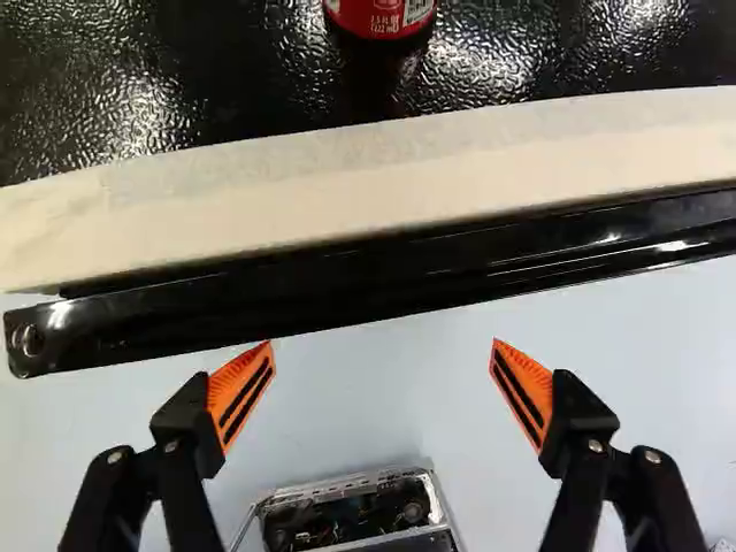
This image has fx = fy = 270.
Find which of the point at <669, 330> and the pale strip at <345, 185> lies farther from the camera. That would be the point at <669, 330>.
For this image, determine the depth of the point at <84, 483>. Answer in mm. The camera is 90 millimeters from the point at <84, 483>.
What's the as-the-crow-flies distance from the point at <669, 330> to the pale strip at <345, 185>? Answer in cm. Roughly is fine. Somewhere around 136 centimeters.
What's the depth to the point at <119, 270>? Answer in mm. 123 millimeters.
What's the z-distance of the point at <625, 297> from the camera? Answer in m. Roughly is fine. Depth: 0.96 meters.
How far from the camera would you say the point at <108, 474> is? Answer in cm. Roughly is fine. Its depth is about 9 centimeters.
